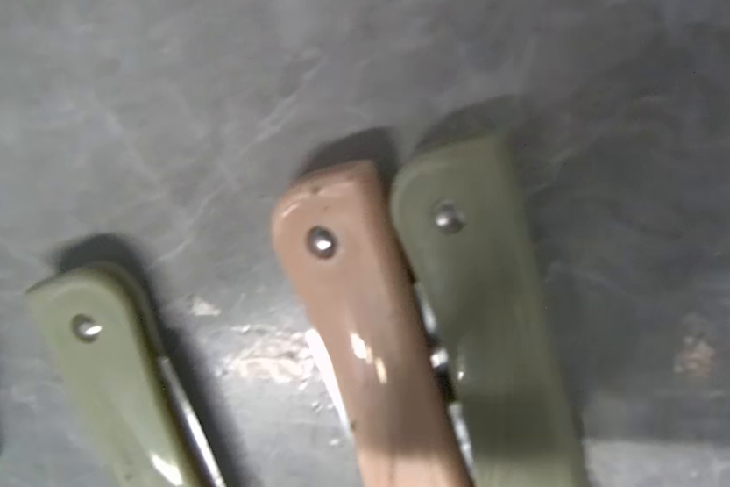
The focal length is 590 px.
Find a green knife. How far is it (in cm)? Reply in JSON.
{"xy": [457, 198], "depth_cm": 10.1}
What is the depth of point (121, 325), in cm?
11.8
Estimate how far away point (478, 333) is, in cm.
11.0
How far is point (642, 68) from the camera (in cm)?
9.6
